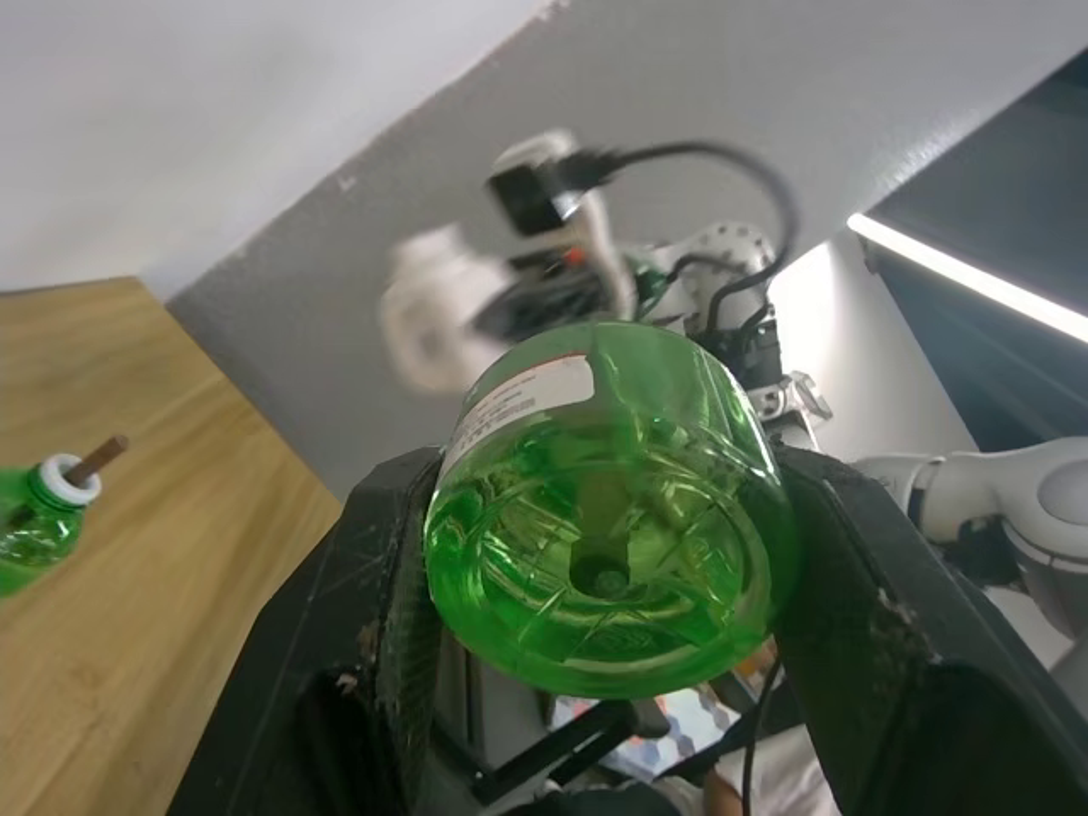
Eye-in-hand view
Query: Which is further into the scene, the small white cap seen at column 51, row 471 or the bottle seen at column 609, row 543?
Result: small white cap
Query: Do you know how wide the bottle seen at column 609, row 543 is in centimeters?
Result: 4.0
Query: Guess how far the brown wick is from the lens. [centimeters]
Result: 25.1
